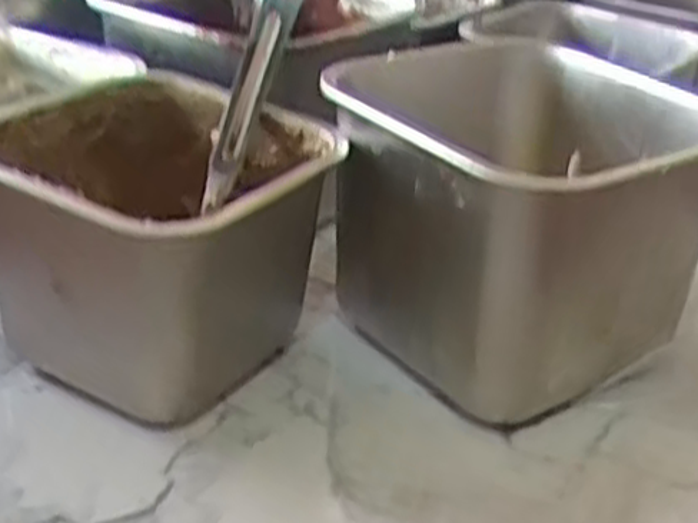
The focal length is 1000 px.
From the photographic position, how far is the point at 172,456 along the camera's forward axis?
1.177 ft

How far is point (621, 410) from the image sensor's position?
1.277 ft

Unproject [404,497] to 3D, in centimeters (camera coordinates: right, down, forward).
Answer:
(1.9, 8.3, 34.8)

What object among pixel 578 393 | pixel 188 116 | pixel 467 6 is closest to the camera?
pixel 578 393

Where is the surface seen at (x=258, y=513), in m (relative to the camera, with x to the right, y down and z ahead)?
(-0.030, 0.085, 0.335)

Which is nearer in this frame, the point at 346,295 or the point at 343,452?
the point at 343,452

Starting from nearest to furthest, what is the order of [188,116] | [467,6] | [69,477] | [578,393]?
[69,477], [578,393], [188,116], [467,6]

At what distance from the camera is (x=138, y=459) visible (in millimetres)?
355

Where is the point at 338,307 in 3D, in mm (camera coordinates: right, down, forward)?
(-5, 21, 450)

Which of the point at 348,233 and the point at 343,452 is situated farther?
the point at 348,233

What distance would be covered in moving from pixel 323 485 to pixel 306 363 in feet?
0.25

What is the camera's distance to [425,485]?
13.90 inches

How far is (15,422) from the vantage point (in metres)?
0.37

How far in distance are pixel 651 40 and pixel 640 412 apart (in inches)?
11.63

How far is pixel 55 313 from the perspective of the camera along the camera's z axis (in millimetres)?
363

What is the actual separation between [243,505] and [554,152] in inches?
9.29

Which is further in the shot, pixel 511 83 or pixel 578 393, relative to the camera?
pixel 511 83

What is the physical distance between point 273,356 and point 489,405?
3.64 inches

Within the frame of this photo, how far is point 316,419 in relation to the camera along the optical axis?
1.260ft

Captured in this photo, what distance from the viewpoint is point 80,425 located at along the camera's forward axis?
14.58 inches

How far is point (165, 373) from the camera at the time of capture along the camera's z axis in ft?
1.18

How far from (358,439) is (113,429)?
0.296 ft

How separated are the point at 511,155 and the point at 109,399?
225 millimetres
